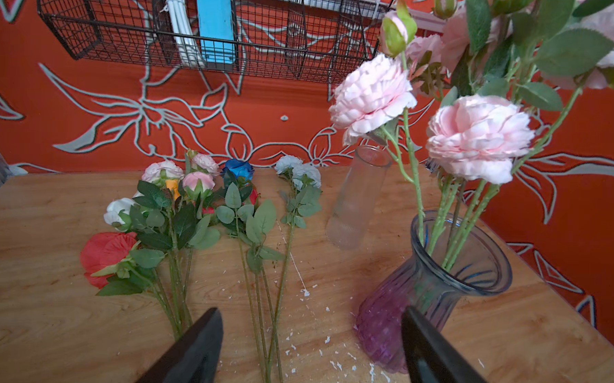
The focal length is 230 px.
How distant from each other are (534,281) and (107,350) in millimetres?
800

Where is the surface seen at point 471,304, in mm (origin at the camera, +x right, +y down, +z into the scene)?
(320, 206, 446)

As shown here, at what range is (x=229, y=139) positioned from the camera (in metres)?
0.616

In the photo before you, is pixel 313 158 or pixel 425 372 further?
pixel 313 158

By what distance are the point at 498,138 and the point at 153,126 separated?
2.103ft

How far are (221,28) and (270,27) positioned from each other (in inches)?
6.26

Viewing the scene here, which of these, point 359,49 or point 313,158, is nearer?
point 359,49

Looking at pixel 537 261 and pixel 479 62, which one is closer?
pixel 479 62

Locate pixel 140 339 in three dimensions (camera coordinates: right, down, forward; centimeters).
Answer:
(-23.2, 19.3, 32.8)

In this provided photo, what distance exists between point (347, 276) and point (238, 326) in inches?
8.31

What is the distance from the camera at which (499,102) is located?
0.182 m

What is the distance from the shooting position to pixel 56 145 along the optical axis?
518 millimetres

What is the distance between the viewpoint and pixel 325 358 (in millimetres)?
345

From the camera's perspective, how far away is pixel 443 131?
193mm

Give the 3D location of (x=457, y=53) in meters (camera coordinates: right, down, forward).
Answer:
(0.156, -0.134, 0.233)

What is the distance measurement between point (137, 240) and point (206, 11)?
365mm

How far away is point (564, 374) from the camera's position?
375 mm

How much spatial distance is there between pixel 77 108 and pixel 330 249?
60.1cm

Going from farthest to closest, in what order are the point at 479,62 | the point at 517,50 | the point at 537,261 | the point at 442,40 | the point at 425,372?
the point at 537,261 > the point at 442,40 > the point at 479,62 > the point at 517,50 > the point at 425,372

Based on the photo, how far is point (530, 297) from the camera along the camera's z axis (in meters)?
0.476

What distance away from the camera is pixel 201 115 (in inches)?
22.16

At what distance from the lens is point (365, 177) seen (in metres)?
0.401

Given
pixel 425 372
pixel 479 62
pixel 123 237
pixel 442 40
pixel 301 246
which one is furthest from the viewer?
pixel 301 246
